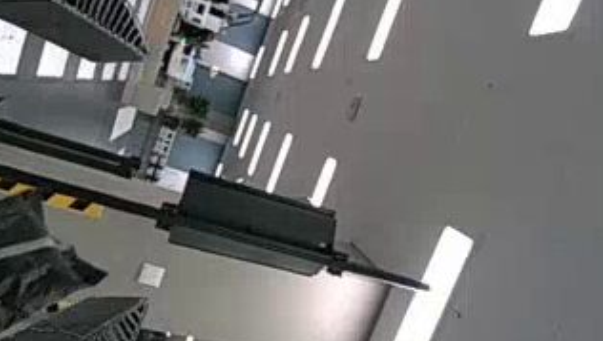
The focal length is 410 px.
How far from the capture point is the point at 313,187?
4763mm

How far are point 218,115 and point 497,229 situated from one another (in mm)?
9382

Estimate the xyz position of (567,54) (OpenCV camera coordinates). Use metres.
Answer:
(1.292, -0.566, 2.003)

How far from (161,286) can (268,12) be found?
369.56 inches

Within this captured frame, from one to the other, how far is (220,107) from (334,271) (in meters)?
9.396

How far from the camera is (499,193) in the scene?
213.6 centimetres

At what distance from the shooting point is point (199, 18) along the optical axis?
27.219 feet

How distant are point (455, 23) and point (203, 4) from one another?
6.452 m

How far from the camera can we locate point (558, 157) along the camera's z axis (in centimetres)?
186.9

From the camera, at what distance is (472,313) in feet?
6.682

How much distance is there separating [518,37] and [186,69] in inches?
284.58

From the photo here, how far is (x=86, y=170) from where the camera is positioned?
7.814 feet

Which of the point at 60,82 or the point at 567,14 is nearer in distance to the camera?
the point at 567,14

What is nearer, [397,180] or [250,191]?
[250,191]

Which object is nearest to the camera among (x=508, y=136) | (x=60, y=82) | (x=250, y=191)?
(x=250, y=191)

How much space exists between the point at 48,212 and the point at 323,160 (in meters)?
3.090

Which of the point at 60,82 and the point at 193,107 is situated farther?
the point at 193,107

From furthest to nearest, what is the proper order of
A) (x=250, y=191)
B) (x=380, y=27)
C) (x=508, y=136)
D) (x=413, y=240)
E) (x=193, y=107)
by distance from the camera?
(x=193, y=107)
(x=380, y=27)
(x=413, y=240)
(x=508, y=136)
(x=250, y=191)

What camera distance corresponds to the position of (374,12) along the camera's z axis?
4.685 meters

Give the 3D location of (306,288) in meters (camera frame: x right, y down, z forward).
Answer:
(0.030, 0.748, 2.591)

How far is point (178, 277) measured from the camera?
7.780ft

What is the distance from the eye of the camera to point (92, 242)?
87.37 inches

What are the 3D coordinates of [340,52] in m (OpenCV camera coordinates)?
(0.508, -1.543, 5.411)
